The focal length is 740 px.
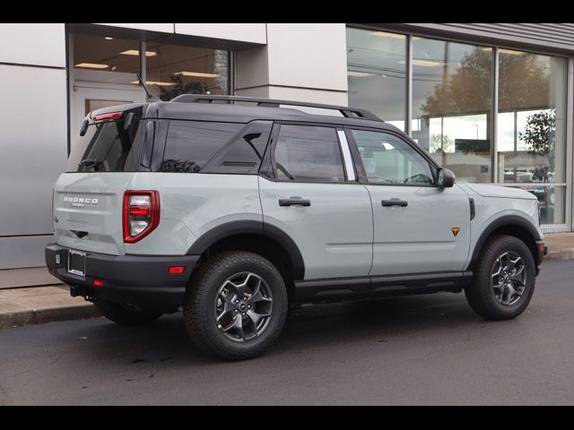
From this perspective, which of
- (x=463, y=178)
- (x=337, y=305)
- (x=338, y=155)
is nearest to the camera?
(x=338, y=155)

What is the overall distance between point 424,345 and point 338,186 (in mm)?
1555

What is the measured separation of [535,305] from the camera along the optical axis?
819cm

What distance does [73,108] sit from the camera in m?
10.5

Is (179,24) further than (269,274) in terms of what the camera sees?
Yes

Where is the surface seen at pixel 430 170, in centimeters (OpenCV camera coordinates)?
(133, -41, 685)

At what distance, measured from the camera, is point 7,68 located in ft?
28.5

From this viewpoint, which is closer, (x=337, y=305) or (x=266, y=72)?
(x=337, y=305)

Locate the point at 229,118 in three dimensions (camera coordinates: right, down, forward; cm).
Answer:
(-46, -77, 584)

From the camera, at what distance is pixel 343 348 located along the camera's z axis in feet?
20.4

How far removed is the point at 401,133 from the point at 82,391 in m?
3.64

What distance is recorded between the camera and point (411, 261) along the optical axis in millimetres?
6543

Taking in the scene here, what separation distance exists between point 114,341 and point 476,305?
344 cm

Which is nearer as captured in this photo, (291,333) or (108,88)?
(291,333)

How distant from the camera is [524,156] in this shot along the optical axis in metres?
16.1

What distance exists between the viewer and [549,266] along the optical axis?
39.0 feet

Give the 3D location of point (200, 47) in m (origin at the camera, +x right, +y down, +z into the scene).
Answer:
(-1.32, -2.55, 11.21)

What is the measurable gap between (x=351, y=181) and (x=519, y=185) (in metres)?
10.6

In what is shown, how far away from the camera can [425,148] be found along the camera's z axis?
47.5 feet

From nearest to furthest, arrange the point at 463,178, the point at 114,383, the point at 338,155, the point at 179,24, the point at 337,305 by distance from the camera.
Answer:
the point at 114,383 → the point at 338,155 → the point at 337,305 → the point at 179,24 → the point at 463,178

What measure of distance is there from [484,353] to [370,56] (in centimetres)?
843

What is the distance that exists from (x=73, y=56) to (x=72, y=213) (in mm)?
5249

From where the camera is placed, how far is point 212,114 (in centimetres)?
577
